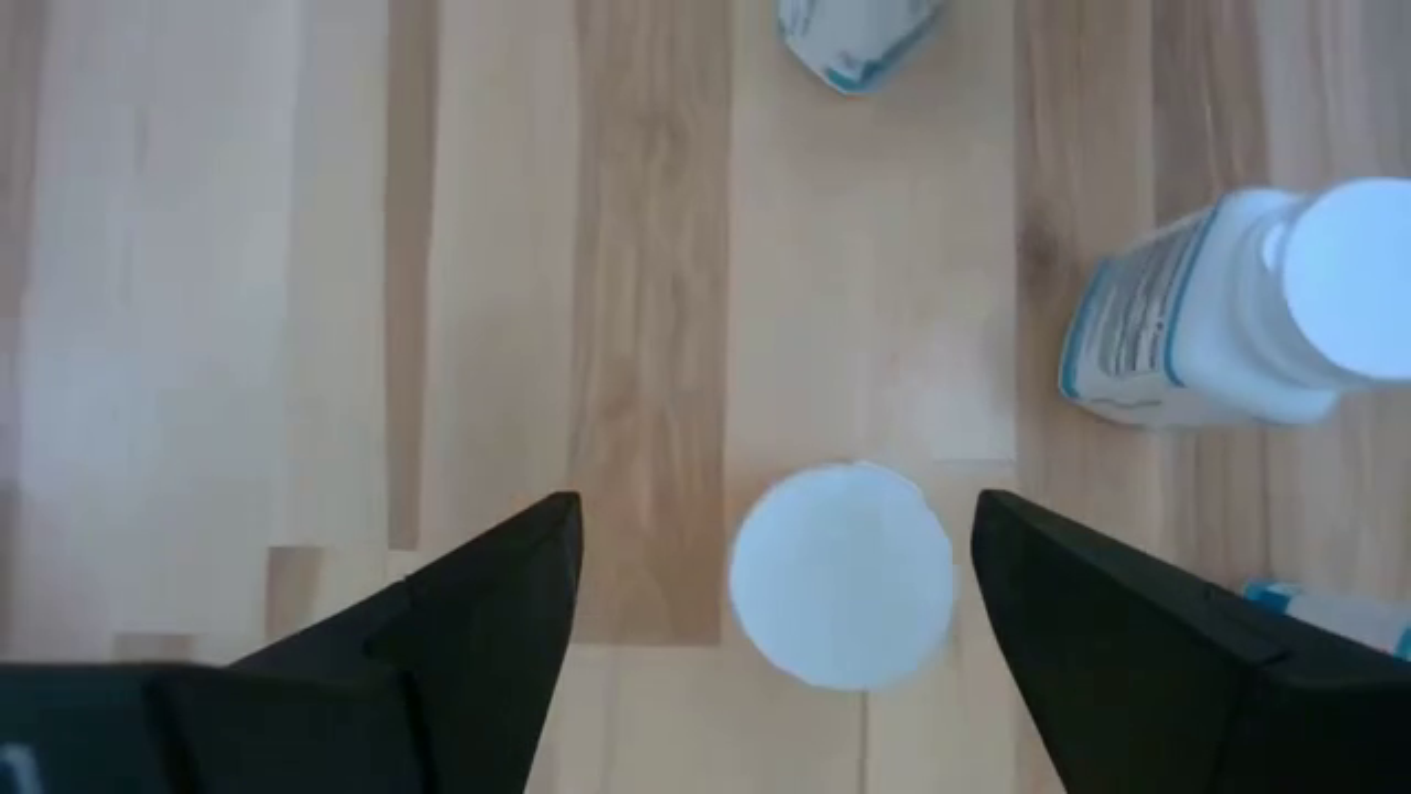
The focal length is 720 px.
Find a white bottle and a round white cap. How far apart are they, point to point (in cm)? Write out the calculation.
White bottle: at (1242, 320), depth: about 14.5 cm
Round white cap: at (841, 561), depth: about 14.2 cm
Difference across the image: about 9.5 cm
Depth difference = 14.5 - 14.2 = 0.3 cm
Straight-line distance = sqrt(difference across the image^2 + depth difference^2) = sqrt(9.5^2 + 0.3^2) = 9.5 cm
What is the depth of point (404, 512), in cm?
21.1
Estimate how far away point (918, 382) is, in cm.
21.5
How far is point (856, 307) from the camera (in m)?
0.216
